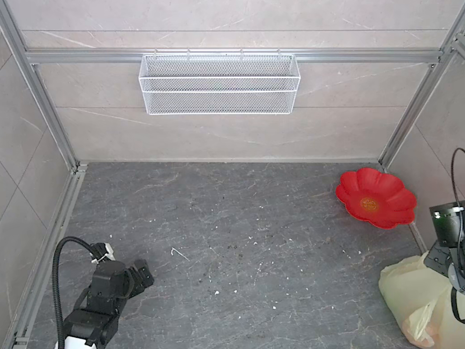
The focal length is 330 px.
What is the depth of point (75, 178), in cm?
122.7
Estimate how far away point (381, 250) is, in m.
0.996
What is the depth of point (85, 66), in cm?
97.7
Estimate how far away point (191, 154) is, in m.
1.240
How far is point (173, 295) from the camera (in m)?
0.907
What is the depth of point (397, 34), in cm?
90.5
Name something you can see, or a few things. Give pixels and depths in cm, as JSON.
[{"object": "red flower-shaped plastic plate", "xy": [379, 199], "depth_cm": 112.4}, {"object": "white wire mesh basket", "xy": [269, 87], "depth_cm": 89.8}]
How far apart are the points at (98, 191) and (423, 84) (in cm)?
110.7
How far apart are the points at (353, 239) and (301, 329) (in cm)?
34.8
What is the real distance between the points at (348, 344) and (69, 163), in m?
1.091
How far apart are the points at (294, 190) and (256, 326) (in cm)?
49.0
